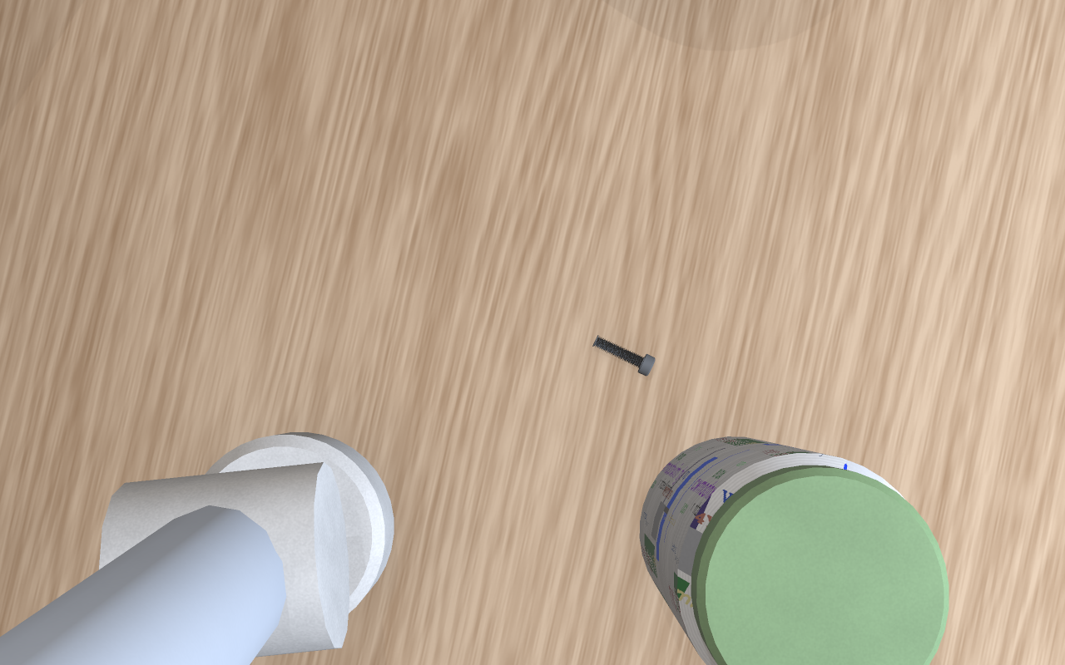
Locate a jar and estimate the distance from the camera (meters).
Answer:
(792, 559), 0.309 meters

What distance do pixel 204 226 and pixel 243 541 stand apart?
0.604 feet

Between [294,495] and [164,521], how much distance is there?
0.04 meters

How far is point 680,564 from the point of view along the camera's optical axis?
328mm

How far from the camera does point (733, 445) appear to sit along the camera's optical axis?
39.6 centimetres

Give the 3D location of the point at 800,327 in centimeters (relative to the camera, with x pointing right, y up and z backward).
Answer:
(10.1, 0.2, -45.7)

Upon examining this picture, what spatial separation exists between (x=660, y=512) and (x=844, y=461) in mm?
83

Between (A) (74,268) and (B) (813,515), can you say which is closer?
(B) (813,515)

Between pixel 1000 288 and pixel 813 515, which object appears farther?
pixel 1000 288

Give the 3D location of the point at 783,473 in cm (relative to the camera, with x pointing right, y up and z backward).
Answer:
(6.5, -3.6, -31.3)

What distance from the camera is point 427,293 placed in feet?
1.50

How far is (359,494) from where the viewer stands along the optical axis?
420 mm

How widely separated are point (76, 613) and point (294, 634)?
0.11 m

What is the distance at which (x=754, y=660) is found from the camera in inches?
12.11

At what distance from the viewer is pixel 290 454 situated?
0.42 m

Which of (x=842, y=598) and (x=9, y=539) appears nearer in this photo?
(x=842, y=598)

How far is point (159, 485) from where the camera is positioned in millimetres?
346

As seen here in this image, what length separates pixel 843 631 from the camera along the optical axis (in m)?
0.31
